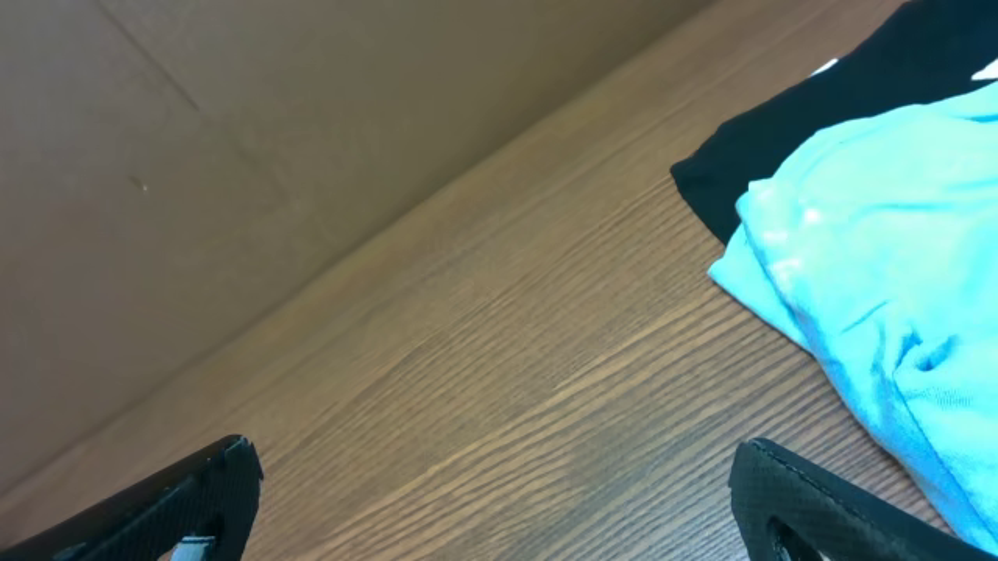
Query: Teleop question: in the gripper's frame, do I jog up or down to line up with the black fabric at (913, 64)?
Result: It's up in the gripper's frame.
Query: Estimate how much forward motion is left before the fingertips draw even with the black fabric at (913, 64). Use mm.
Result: Roughly 301 millimeters ahead of the tips.
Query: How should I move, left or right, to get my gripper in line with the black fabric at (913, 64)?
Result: That's right.
